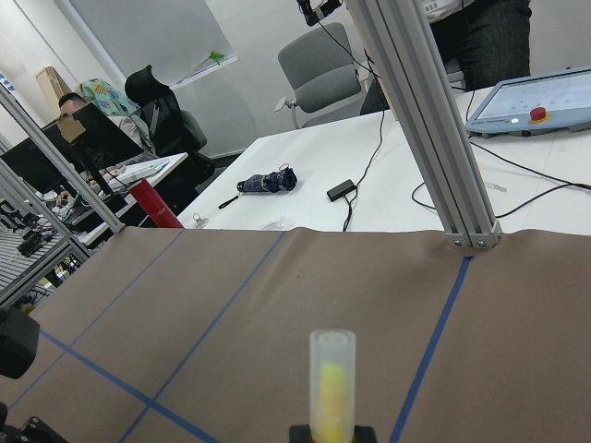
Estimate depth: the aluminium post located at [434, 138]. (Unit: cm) About 50.4 centimetres.
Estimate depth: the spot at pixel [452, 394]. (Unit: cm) About 44.7 centimetres.
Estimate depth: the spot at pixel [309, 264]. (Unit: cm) About 75.2 centimetres.
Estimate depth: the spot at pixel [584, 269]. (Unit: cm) About 48.2 centimetres.
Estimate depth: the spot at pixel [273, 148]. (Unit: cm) About 164.8 centimetres.
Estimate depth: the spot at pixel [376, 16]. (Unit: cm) About 44.3 centimetres.
